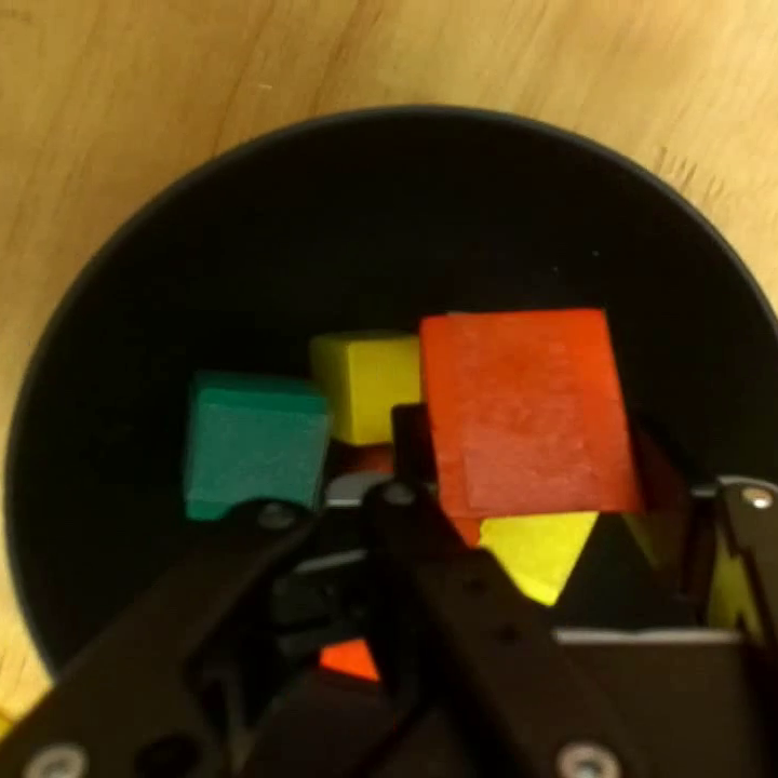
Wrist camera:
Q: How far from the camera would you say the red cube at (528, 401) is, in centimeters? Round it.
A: 15 cm.
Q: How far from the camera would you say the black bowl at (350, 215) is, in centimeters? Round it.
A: 20 cm.
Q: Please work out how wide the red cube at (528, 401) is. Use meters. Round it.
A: 0.04 m.
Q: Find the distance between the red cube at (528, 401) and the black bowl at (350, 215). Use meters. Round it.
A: 0.07 m.
